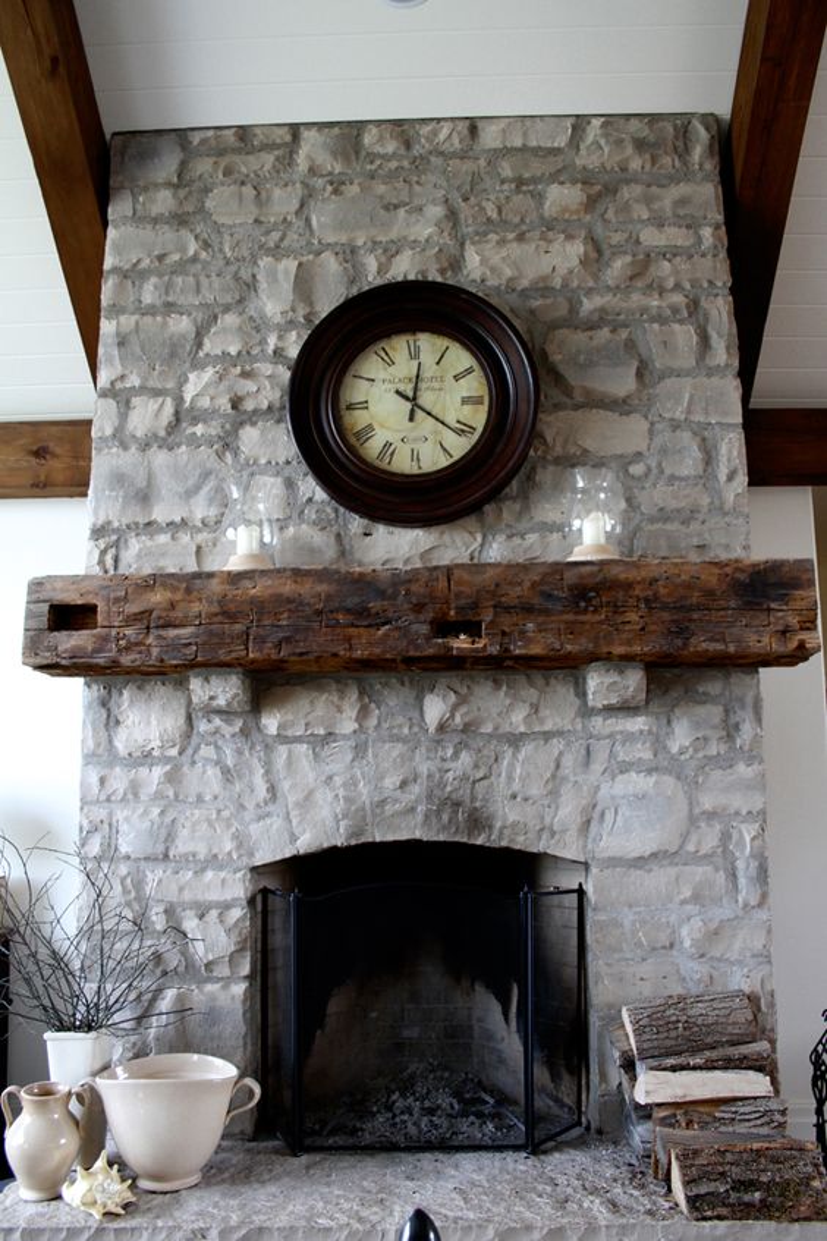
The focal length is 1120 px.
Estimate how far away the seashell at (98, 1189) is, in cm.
234.8
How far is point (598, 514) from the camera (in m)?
2.85
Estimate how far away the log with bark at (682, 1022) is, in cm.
259.6
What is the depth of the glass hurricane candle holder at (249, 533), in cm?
285.2
